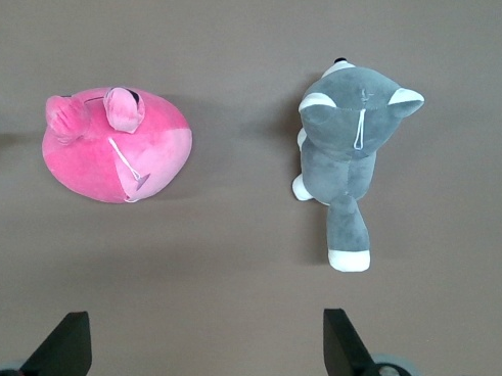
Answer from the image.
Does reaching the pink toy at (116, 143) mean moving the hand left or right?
Left.
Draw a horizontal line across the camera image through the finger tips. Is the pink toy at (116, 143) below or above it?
Above.
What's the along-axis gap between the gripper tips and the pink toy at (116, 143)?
Roughly 0.296 m.
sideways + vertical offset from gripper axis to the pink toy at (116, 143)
0.120 m left, 0.060 m up.
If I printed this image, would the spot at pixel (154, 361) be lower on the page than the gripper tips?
Yes.
